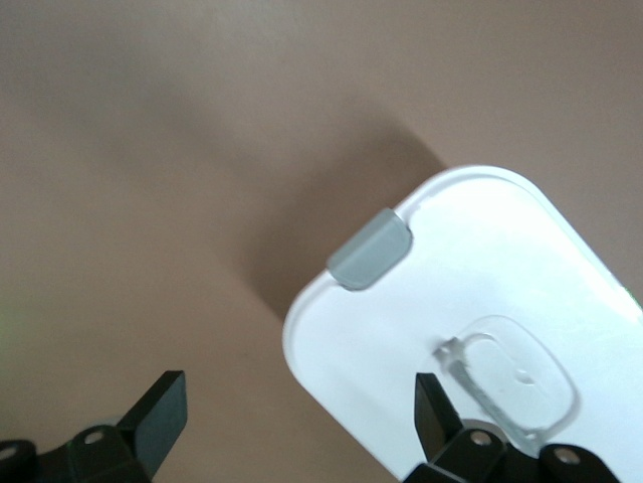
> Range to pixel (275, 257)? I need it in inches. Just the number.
17.5
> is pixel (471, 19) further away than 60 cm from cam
Nope
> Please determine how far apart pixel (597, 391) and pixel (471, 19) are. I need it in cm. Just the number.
35.4
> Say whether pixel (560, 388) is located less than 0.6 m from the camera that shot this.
Yep
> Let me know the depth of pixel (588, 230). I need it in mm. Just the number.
424
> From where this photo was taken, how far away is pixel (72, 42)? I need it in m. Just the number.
0.402
